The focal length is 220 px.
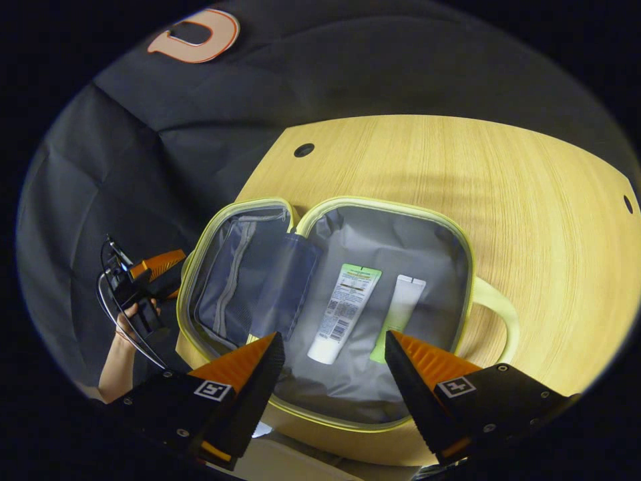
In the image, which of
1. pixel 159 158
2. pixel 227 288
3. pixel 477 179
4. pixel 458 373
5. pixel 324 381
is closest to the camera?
pixel 458 373

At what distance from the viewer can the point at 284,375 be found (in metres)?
0.252

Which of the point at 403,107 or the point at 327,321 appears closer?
the point at 327,321

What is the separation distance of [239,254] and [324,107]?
1.487 feet

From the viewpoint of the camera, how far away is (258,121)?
0.558 metres

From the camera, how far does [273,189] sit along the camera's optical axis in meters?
0.508

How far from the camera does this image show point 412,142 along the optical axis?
379 mm

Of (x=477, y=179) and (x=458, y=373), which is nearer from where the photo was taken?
(x=458, y=373)

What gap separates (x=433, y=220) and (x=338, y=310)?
0.173m

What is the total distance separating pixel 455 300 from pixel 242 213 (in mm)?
397

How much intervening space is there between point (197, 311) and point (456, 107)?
2.376ft

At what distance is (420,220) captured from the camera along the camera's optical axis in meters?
0.235

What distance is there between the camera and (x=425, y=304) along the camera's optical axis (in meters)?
0.228

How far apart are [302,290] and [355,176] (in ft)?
0.867

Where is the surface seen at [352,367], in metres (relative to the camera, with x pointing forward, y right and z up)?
(0.231, 0.039, -0.185)

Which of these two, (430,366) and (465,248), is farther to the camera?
(465,248)

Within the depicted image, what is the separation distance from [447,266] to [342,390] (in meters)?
0.225

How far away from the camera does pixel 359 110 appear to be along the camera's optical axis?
17.75 inches

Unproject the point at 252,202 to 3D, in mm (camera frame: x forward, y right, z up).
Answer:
(385, -128, 81)

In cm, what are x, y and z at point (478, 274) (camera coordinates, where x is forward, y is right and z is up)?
(23.4, 21.3, -5.0)

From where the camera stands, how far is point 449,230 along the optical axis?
20.9 centimetres

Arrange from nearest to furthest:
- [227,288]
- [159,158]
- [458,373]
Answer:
[458,373] → [227,288] → [159,158]

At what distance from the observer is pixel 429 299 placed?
228mm
